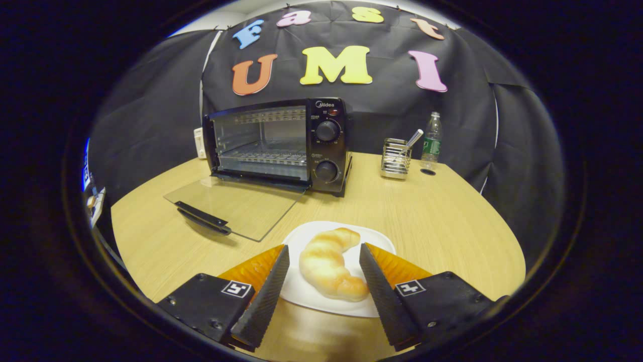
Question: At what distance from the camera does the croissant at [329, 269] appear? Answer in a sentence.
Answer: The croissant at [329, 269] has a depth from the camera of 12.4 cm.

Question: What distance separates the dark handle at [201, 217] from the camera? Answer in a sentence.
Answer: The camera is separated from the dark handle at [201, 217] by 18.3 cm.

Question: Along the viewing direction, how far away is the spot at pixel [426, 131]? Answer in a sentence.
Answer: The distance between the lens and the spot at pixel [426, 131] is 44.3 cm.

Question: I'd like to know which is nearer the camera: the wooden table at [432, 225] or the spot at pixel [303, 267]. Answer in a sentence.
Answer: Between the wooden table at [432, 225] and the spot at pixel [303, 267], the one more in the foreground is the spot at pixel [303, 267].

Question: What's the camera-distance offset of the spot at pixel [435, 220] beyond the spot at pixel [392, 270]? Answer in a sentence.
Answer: The depth gap between the spot at pixel [392, 270] and the farther spot at pixel [435, 220] is 14.0 cm.

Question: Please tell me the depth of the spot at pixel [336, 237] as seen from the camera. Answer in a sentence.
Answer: The spot at pixel [336, 237] lies at roughly 16.8 cm from the camera.

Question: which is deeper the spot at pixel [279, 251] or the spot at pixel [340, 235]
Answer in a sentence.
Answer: Comparing the spot at pixel [279, 251] with the spot at pixel [340, 235], the object at greater depth is the spot at pixel [340, 235].

